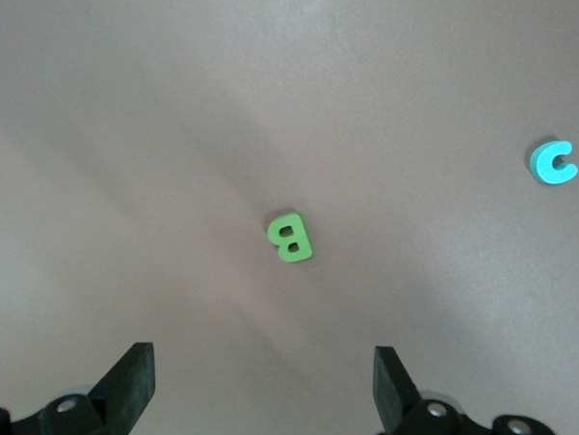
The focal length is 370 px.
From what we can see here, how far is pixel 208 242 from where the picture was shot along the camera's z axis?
26.3 centimetres

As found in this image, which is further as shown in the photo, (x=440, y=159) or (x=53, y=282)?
(x=53, y=282)

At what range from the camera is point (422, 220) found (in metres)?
0.246

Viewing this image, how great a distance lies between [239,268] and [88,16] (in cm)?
19.0

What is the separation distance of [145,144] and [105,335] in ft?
0.502

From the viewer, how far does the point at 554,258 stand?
0.243 m

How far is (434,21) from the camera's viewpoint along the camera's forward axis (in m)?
0.219

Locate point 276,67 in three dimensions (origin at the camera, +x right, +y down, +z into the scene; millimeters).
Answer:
(-8, -93, 233)

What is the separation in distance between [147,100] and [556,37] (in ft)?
0.819

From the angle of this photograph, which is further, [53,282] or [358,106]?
[53,282]

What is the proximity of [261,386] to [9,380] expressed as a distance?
21.3cm

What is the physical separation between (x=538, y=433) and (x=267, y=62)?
8.62 inches

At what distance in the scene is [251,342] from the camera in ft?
0.910

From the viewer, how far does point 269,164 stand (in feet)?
0.809

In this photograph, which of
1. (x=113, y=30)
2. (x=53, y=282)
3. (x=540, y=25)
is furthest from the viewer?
(x=53, y=282)

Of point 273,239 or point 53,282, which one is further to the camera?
point 53,282

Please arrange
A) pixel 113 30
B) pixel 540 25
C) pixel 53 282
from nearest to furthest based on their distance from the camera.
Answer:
pixel 540 25, pixel 113 30, pixel 53 282

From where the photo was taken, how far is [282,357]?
0.278 m

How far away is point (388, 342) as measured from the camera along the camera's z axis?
0.267 m

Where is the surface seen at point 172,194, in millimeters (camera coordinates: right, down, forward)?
(-80, -16, 257)

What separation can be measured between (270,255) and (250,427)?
5.79 inches

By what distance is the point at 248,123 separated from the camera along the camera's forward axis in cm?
24.2

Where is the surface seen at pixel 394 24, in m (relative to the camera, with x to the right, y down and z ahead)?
(0.062, -0.114, 0.221)
